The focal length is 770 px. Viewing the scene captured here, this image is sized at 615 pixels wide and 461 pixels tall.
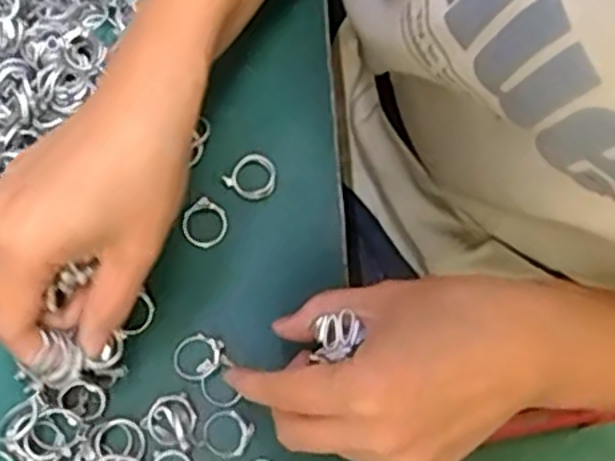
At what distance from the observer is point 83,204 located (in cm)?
27.4

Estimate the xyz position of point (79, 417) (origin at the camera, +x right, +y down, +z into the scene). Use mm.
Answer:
(-102, 84, 338)

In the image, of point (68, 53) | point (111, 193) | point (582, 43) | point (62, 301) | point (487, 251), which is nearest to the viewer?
point (582, 43)

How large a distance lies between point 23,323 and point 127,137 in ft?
0.26

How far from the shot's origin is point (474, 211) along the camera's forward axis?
1.336ft

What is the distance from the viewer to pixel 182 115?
0.29 m

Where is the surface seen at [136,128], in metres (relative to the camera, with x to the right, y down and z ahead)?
(-0.063, -0.038, 0.281)

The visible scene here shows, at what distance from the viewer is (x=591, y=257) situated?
0.37 m

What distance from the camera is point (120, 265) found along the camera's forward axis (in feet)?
0.95

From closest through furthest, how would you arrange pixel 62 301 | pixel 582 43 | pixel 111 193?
pixel 582 43
pixel 111 193
pixel 62 301

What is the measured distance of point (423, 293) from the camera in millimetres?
298

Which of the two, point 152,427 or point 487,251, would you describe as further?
point 487,251

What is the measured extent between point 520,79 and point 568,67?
21mm

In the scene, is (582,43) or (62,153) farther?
(62,153)

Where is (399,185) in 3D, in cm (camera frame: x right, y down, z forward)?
(5.6, -2.7, 47.0)

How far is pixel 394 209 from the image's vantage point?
463 mm

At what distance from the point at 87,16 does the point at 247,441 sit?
0.23 metres

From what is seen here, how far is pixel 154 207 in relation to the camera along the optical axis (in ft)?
0.94

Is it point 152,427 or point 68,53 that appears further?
point 68,53

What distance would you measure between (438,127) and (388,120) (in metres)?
0.10

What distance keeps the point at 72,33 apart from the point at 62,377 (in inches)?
6.99

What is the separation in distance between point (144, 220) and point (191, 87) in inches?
2.13

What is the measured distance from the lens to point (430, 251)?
452 mm
